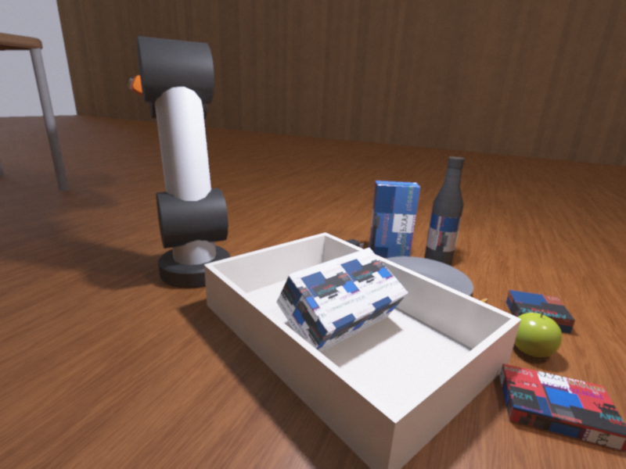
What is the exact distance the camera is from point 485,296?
2.208 feet

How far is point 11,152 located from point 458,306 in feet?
7.383

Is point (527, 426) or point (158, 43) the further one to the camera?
point (158, 43)

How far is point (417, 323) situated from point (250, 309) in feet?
0.887

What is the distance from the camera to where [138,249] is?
0.802m

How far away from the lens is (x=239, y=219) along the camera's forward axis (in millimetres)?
1026

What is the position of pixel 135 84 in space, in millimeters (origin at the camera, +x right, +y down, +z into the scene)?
(-417, -354, 853)

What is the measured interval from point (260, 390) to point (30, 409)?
248mm

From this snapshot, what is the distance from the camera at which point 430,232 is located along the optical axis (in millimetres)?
771

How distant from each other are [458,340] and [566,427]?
16.7 cm

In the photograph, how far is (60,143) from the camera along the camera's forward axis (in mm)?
2216

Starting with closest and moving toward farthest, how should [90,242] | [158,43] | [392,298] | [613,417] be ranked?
[613,417] → [392,298] → [158,43] → [90,242]

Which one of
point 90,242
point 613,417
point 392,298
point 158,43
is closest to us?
point 613,417

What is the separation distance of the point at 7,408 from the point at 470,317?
575 mm

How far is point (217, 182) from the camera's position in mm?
1432

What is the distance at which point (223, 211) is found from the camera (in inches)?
25.54

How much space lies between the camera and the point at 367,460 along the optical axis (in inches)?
13.83

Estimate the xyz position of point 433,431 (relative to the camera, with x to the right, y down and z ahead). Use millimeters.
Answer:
(127, 208, 381)

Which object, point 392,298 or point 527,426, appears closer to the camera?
point 527,426

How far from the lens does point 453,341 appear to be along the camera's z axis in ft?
1.765

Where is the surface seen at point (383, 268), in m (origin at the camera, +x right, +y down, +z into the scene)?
(0.110, 0.053, 0.569)

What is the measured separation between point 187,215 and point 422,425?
47.3 centimetres

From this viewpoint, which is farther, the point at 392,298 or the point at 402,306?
the point at 402,306
